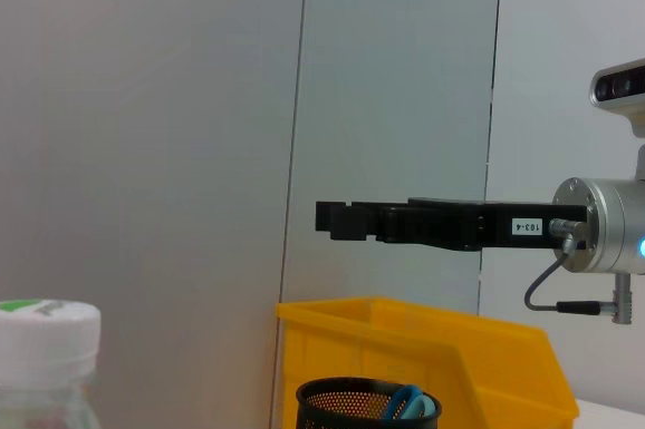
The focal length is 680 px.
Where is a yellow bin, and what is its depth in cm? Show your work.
Location: (493, 372)
Opposite edges: (284, 367), (559, 367)
Span in pixels = 559 − 284 = 275 px
Physical span ≈ 23.3 cm
Depth = focal length × physical span / span in pixels = 680 × 23.3 / 275 = 57.6 cm
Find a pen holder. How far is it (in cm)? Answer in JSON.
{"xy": [349, 417], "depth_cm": 35.6}
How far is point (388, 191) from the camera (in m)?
0.768
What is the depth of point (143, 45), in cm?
50.9
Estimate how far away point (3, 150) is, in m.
0.433
